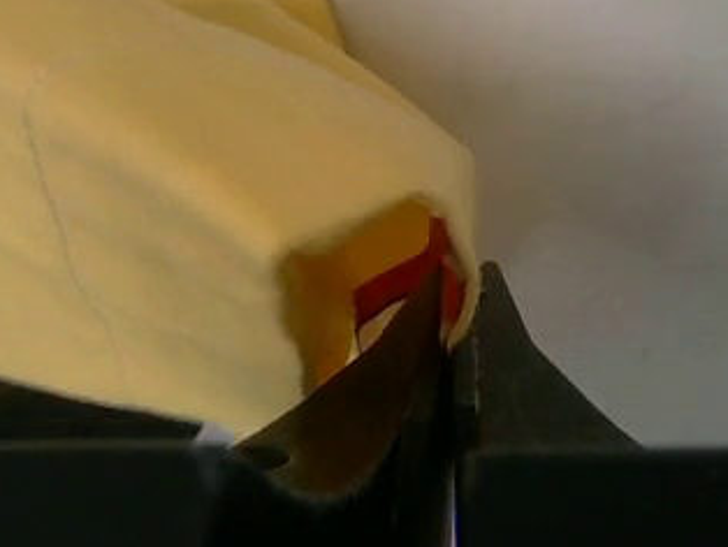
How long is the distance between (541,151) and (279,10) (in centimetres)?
5.7

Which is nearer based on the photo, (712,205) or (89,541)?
(89,541)

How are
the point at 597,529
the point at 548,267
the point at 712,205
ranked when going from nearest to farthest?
the point at 597,529 < the point at 712,205 < the point at 548,267

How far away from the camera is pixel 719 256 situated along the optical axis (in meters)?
0.139

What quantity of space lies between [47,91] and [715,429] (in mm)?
123

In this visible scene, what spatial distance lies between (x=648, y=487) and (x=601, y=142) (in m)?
0.119

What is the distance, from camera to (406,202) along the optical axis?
0.507 feet

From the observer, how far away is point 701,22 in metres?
0.125

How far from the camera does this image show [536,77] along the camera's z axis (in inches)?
5.79

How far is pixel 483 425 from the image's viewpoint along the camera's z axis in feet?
0.280

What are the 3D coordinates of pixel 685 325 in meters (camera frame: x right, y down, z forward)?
(0.053, 0.009, 0.149)

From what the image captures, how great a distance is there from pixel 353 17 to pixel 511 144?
0.039 metres

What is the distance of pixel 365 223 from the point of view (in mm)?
151

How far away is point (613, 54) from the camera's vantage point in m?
0.136

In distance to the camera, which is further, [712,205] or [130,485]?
[712,205]

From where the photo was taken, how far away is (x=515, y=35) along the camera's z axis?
0.146 m

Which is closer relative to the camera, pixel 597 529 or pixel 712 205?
pixel 597 529

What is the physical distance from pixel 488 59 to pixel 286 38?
0.041m

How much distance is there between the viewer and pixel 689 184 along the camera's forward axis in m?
0.137

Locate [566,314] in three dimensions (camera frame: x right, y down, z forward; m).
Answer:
(0.037, 0.007, 0.164)

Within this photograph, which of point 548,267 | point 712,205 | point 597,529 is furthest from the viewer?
point 548,267

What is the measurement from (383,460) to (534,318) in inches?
3.86

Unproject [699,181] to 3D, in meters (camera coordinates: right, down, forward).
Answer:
(0.052, -0.014, 0.136)
